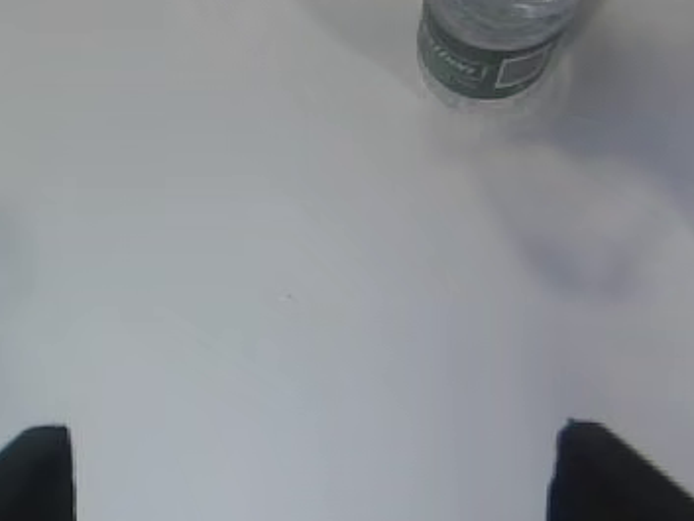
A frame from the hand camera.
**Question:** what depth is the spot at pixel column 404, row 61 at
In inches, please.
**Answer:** 18.4 inches

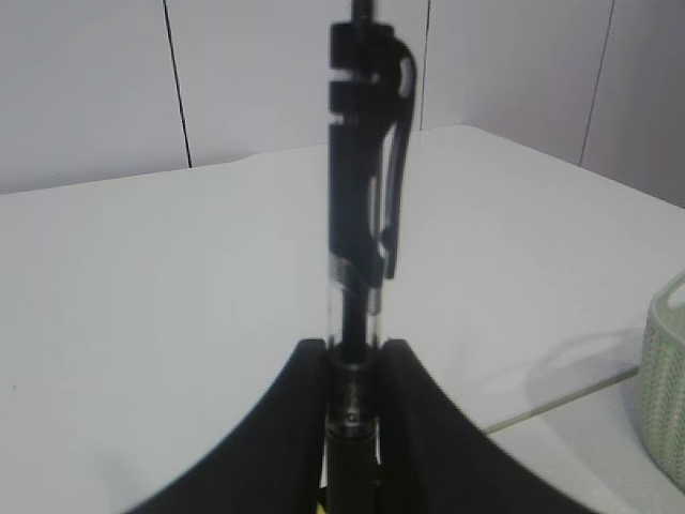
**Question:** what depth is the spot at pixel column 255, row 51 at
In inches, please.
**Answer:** 29.8 inches

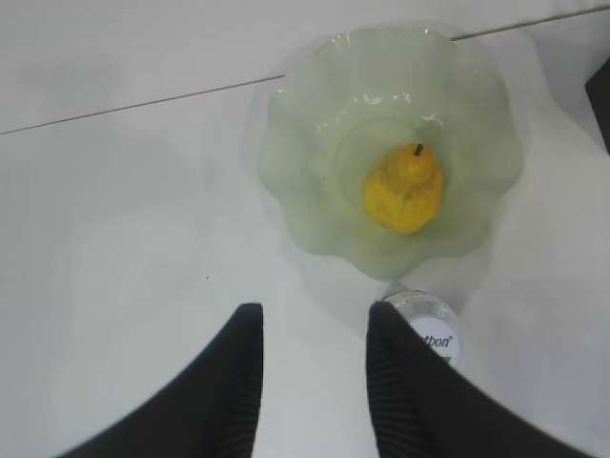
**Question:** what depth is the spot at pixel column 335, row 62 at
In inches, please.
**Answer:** 16.7 inches

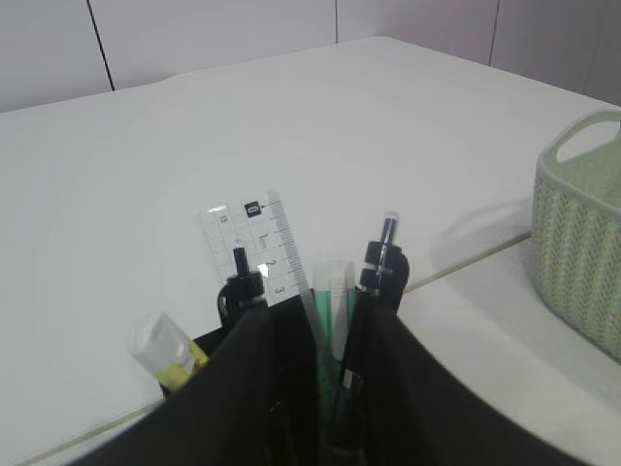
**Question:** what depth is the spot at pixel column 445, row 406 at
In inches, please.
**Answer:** 3.0 inches

